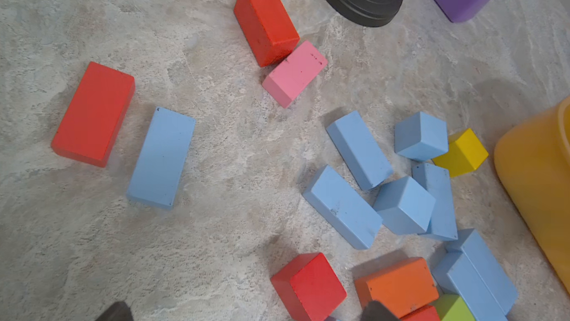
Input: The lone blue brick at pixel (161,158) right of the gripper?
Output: no
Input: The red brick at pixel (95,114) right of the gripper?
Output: no
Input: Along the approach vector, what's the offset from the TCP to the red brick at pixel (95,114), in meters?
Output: Approx. 0.099m.
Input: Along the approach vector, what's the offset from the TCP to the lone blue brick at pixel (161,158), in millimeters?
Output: 92mm forward.
